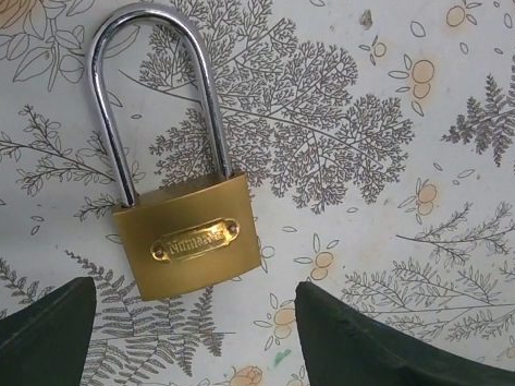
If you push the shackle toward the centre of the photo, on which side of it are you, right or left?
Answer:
left
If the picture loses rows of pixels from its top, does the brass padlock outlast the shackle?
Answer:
yes
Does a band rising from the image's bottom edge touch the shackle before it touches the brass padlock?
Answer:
no
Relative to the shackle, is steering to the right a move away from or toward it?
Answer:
away from
